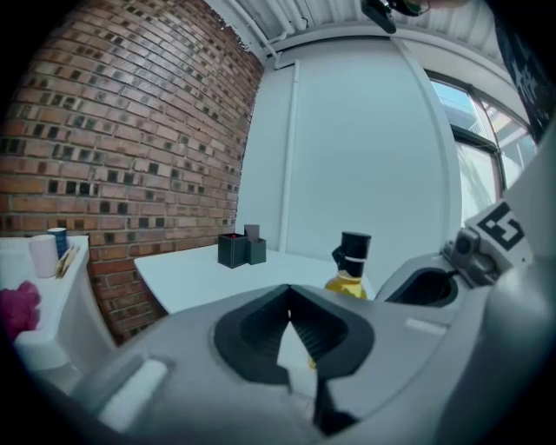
In three-dimensional space, how far apart are point (394,228) and point (316,125) in cm?

71.1 cm.

Say whether point (316,125) sits closer to the lens than point (369,189) does. (yes/no)

No.

Which of these is closer to the viewer: point (192,255) or point (261,278)?

Point (261,278).

please estimate depth for point (330,252)
Use cm.

64.6 cm.

How far are point (330,252) and point (369,189) from each other in cm?

37.7 cm.

Point (258,232) from point (192,255), distance in cm?

31.3 cm.

How far is point (394,228) from me, looking through this camera in cm?

51.6 cm.

Would you say point (258,232) lies more than 29 cm from where the camera is? (yes/no)

Yes.

